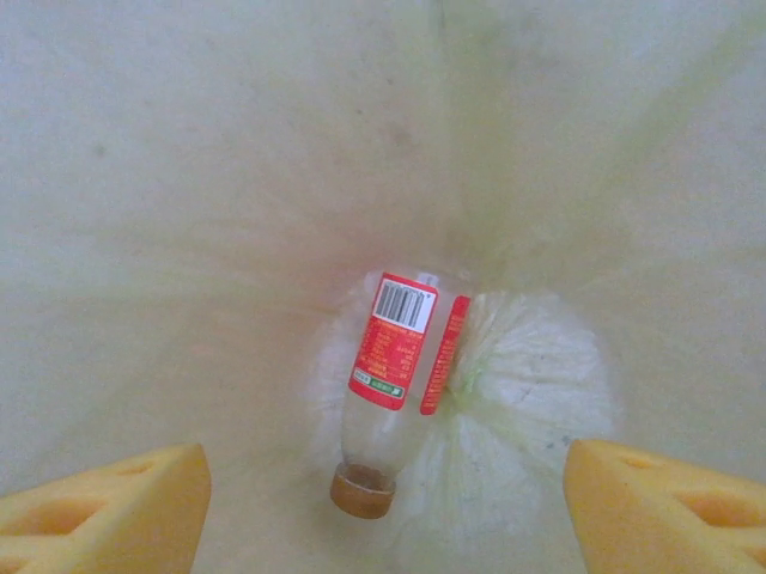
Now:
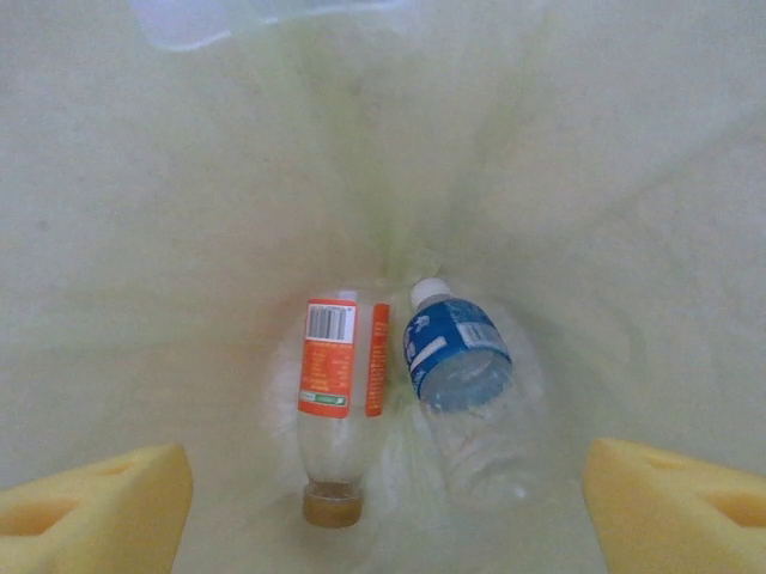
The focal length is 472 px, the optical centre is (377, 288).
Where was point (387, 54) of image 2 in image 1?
[556, 0]
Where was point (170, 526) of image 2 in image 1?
on the gripper
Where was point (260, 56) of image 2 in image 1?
out of view
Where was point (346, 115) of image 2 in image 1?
[475, 72]
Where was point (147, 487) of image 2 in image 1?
on the gripper
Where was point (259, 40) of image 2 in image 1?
out of view
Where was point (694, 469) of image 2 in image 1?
on the gripper
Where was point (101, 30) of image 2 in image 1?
out of view
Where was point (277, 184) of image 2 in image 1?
[372, 142]
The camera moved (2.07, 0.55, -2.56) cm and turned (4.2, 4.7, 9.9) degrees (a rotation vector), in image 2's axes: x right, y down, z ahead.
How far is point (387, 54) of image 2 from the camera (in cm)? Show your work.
In image 1: (556, 0)
Lens distortion: small
Corrected for the turn = (556, 0) rotated by (-4.2, -4.7, -9.9) degrees = (461, 30)
Shift in x = 461 - 387 = 74 px
Pixels from centre = 461 - 377 = 84 px
Depth = (focal length * move right - pixels from centre * move ahead) / shift = (472 * 2.07 - 84 * (-2.56)) / 74 = (977.04 - (-215.04)) / 74 = 1192.08 / 74 = 16.1 cm
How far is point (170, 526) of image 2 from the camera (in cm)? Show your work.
In image 1: it moves with the camera, so can't triangulate
Estimated depth: about 8.5 cm
